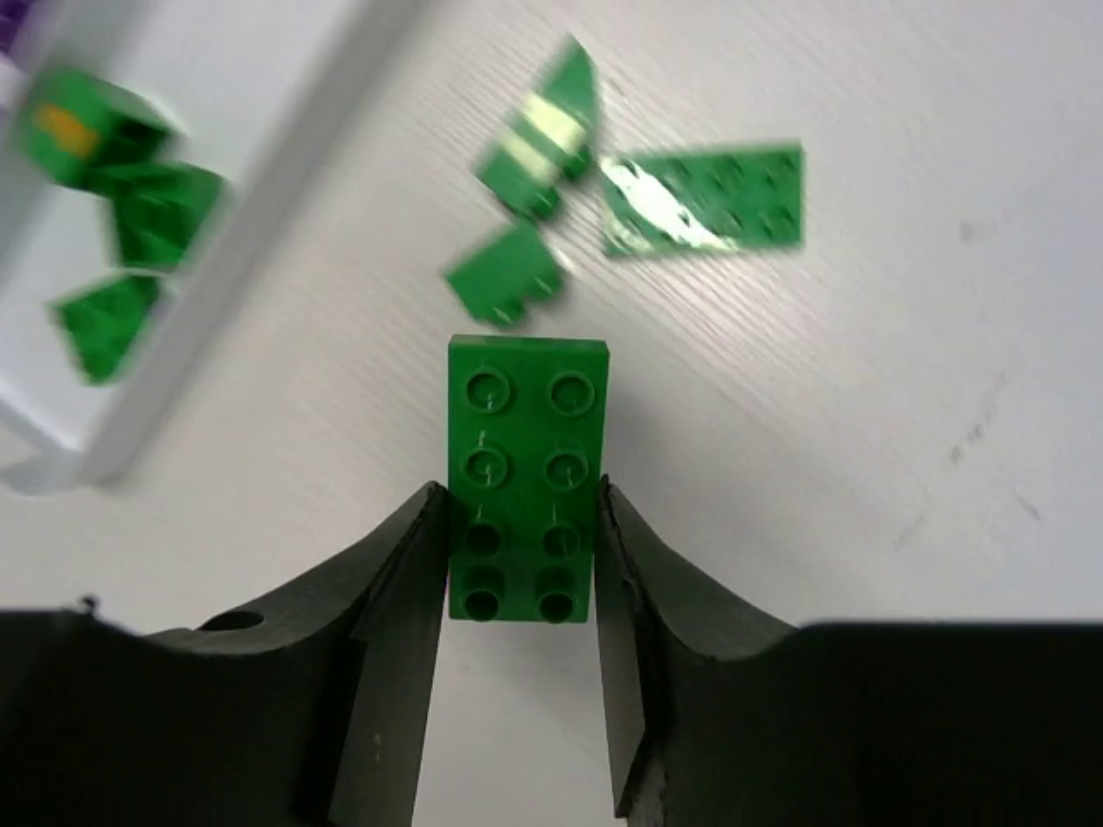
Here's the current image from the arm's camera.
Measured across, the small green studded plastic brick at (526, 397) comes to 3 centimeters.
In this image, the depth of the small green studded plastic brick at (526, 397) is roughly 14 centimeters.
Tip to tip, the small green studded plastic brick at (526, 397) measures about 6 centimeters.
